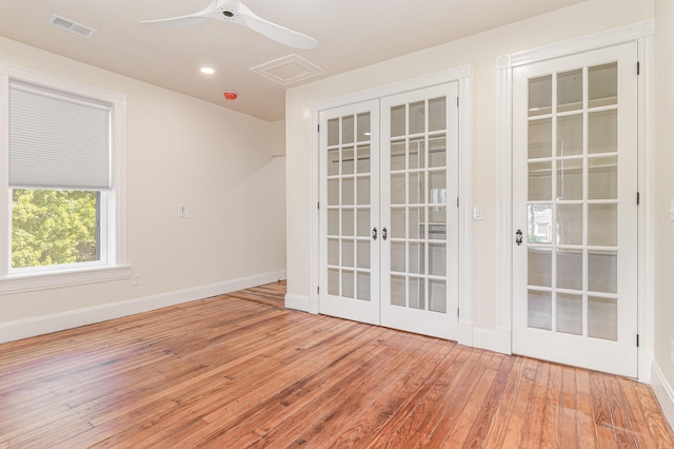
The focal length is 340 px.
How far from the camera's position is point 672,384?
1939 millimetres

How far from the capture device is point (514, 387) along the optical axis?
2.29m

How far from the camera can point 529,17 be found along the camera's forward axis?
9.02ft

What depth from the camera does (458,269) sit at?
3.09 metres

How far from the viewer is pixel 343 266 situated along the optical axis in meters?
3.87

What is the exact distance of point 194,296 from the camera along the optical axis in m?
4.66

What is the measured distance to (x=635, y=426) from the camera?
1865 mm

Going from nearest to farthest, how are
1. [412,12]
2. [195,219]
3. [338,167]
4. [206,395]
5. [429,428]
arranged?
[429,428], [206,395], [412,12], [338,167], [195,219]

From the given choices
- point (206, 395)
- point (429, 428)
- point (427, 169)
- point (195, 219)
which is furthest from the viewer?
point (195, 219)

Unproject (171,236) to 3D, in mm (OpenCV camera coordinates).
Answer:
(-2141, 156, 4426)

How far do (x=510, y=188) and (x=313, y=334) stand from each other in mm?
2209

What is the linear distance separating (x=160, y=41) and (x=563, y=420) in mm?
4173

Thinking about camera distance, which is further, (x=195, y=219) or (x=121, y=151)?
(x=195, y=219)

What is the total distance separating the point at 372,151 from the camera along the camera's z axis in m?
3.60

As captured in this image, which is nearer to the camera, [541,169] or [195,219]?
[541,169]

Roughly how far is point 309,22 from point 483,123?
1.70 m

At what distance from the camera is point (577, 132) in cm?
260

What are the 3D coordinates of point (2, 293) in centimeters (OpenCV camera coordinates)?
(-303, 63, 311)

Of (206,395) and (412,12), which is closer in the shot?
(206,395)

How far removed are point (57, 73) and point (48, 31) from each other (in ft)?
1.84

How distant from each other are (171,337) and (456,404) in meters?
2.58

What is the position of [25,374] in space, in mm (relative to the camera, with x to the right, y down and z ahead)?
(-2245, 1082, 2473)

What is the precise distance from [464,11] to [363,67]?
1231 millimetres
